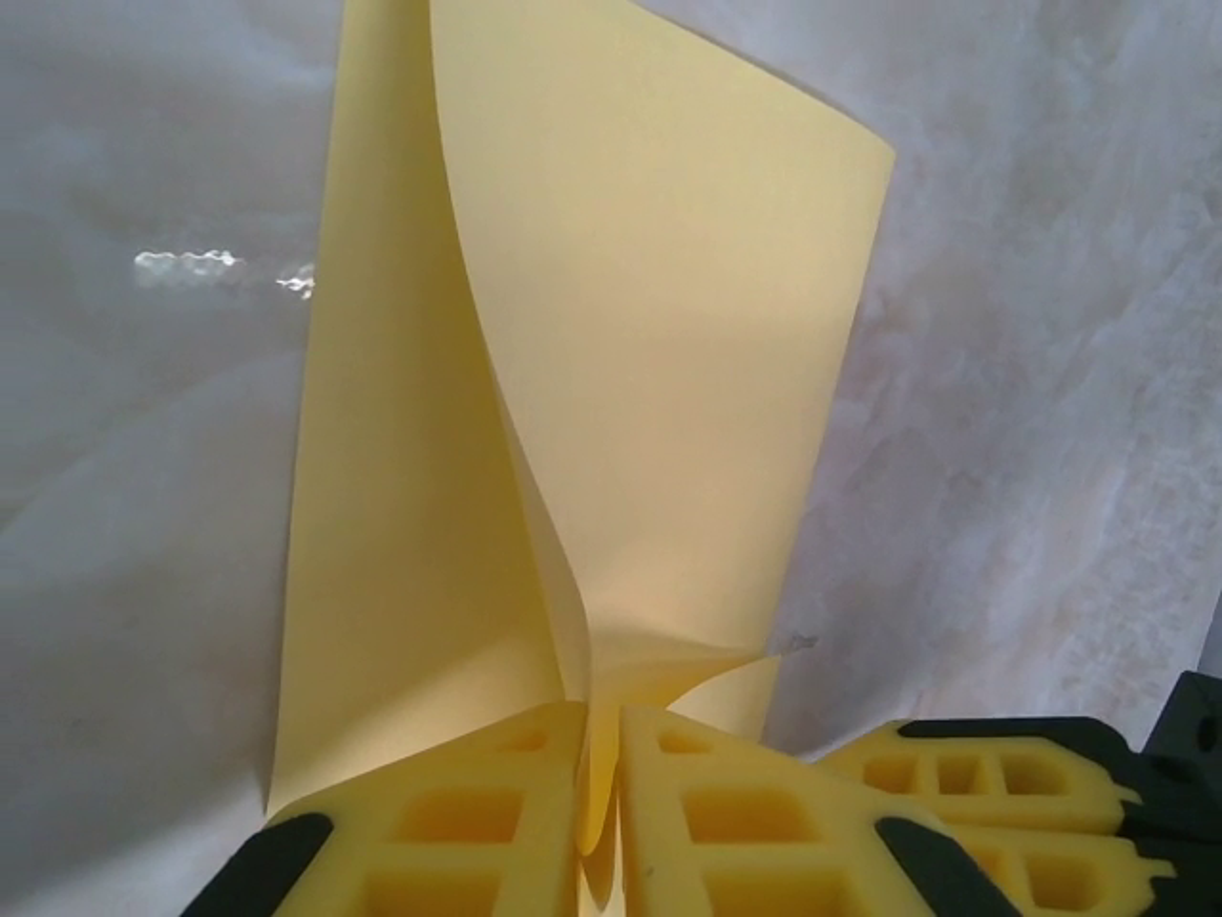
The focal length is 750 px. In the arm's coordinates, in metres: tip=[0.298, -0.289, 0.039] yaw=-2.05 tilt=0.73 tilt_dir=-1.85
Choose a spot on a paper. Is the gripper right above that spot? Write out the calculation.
Paper: pixel (583, 314)
Where the gripper would land: (506, 665)
Error right in the image ≈ 0.015 m
Error up in the image ≈ 0.049 m
Image right, in the arm's axes = (cos(yaw), sin(yaw)) = (cos(-2.05), sin(-2.05)) = (-0.461, -0.887)
Image up, in the arm's axes = (-sin(yaw), cos(yaw)) = (0.887, -0.461)
Move = error right × image right + error up × image up = 0.015 × (-0.461, -0.887) + 0.049 × (0.887, -0.461) = (0.037, -0.036) m
Goal = tip + move = (0.298, -0.289) + (0.037, -0.036) = (0.335, -0.325) m
Length of the move = √(0.037² + (-0.036)²) = 0.052 m
Lined up (within 0.02 m)? 0.052 ≥ 0.02, so no
